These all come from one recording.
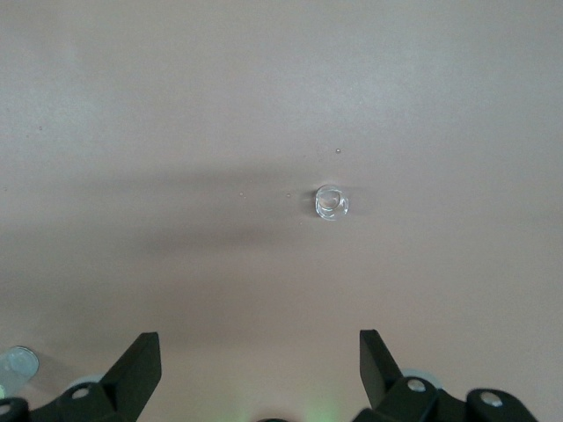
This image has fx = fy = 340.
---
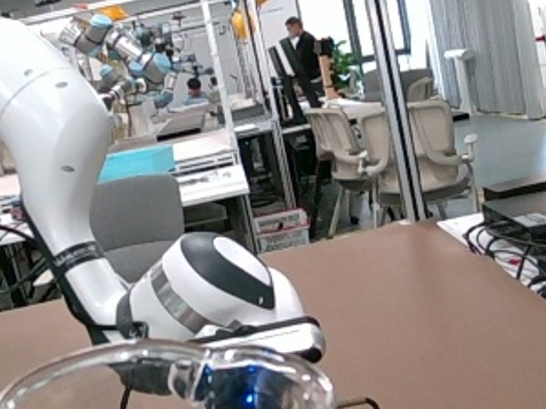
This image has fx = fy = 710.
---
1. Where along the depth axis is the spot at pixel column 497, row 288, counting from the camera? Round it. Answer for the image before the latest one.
25in
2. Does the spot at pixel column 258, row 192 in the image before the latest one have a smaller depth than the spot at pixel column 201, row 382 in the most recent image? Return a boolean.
false
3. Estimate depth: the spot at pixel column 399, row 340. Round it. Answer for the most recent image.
41in
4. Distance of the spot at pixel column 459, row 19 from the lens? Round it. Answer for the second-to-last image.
21in
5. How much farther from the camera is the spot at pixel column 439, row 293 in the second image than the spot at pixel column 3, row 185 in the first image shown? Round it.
23in
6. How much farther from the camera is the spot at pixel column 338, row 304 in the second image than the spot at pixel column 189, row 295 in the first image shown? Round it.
23in
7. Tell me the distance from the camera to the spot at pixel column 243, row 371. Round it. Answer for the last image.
6in
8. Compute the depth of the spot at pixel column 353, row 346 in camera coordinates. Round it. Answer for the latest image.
41in
